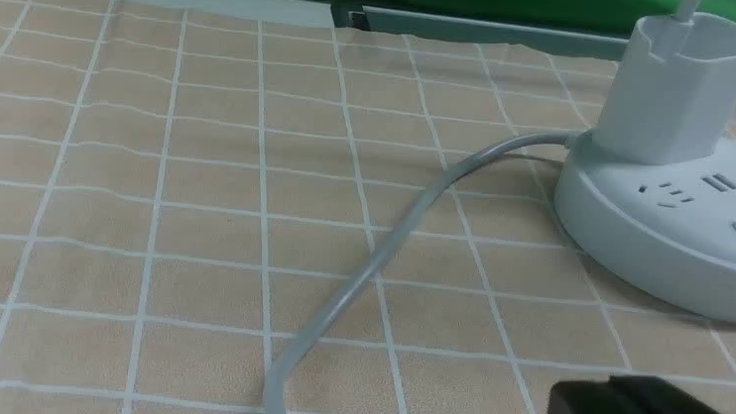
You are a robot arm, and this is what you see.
Question: I want to know how far the surface at (202, 184) is from the camera.
Answer: ~41.1 centimeters

Question: What's the depth of the surface at (343, 118) in this frame?
Answer: ~49.2 centimeters

Question: What's the length of the vector from the surface at (297, 23) to the surface at (343, 118)?
Answer: ~12.7 centimeters

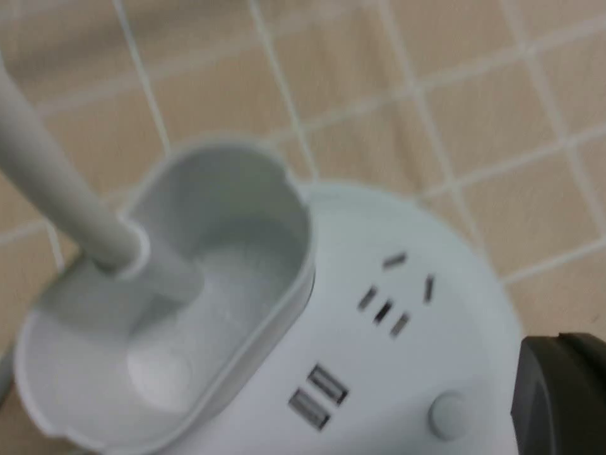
Question: I want to know how far the surface at (331, 283) is from the camera.
Answer: ~16.0 centimeters

Question: What's the depth of the surface at (520, 368) in this frame?
Answer: ~11.1 centimeters

Question: What's the length of the vector from the surface at (520, 368) to the surface at (410, 191)?
Answer: ~9.6 centimeters

